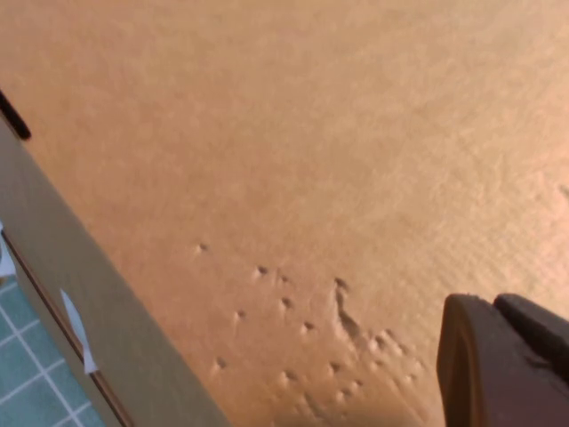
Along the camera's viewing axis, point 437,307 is 0.14 m out.
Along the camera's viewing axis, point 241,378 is 0.12 m out.
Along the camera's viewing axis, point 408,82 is 0.20 m out.
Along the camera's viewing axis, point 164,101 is 0.17 m out.
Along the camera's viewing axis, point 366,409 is 0.13 m out.
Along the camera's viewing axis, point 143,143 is 0.16 m out.
